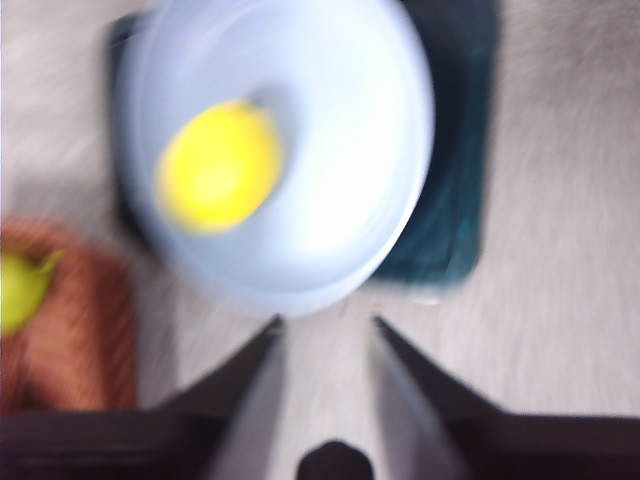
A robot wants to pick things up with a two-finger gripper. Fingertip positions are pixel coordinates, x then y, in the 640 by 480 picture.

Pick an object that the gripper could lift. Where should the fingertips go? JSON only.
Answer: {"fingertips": [[181, 121], [297, 214]]}

